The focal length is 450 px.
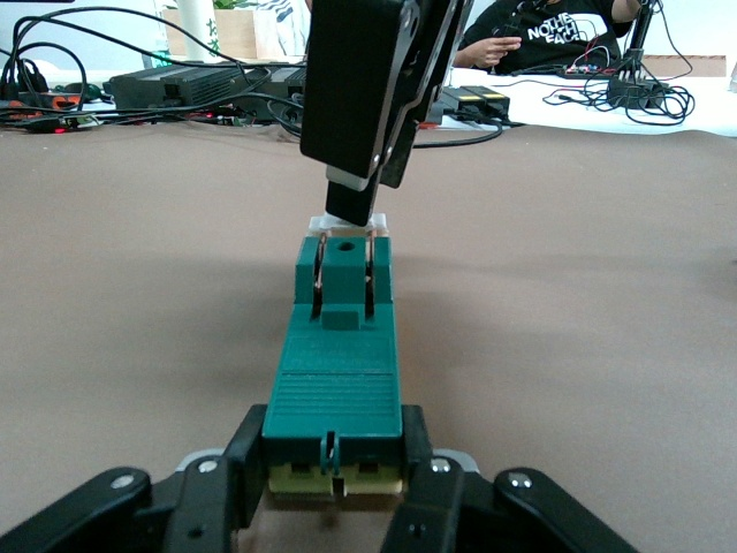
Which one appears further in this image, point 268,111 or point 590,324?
point 268,111

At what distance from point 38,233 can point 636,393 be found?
1.263 ft

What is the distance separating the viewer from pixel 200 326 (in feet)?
0.745

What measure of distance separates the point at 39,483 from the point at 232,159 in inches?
14.96

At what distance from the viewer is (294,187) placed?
0.402m

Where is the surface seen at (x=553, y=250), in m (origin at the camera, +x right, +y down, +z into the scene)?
(0.122, -0.021, 0.300)

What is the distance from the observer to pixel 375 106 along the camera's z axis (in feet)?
0.513

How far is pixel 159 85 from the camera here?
643mm

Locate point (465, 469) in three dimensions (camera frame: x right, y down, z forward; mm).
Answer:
(31, 62, 146)

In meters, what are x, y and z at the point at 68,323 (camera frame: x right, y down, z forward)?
(-0.156, 0.021, 0.228)

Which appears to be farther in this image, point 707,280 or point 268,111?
point 268,111

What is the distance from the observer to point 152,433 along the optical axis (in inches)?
6.67

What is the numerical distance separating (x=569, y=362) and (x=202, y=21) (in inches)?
38.42

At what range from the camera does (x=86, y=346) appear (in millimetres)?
213

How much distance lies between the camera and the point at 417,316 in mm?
235

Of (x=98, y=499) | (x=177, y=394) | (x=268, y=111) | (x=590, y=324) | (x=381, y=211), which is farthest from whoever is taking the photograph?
(x=268, y=111)

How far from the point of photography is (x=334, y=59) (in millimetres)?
152

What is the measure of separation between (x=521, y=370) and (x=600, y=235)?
0.560 feet

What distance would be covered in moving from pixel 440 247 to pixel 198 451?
19.7cm

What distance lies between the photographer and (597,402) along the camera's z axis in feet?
0.601

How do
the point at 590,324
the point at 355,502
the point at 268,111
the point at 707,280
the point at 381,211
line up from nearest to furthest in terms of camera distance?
the point at 355,502 < the point at 590,324 < the point at 707,280 < the point at 381,211 < the point at 268,111

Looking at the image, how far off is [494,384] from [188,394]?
0.131m

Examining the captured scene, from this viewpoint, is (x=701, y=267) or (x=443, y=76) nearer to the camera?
(x=443, y=76)
